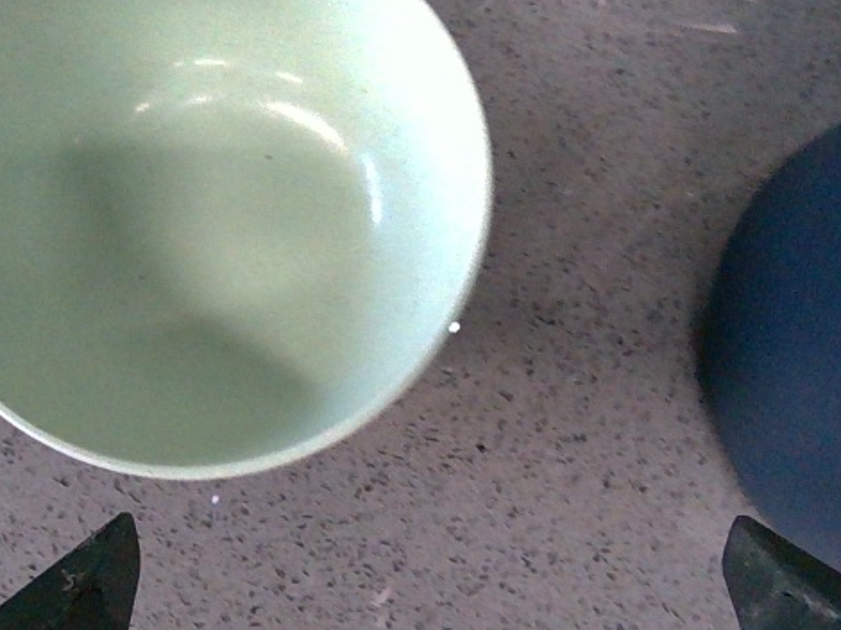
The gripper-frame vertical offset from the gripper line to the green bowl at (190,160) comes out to 1.9 centimeters up.
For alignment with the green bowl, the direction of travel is left.
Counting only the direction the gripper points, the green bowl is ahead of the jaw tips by 13.9 centimeters.
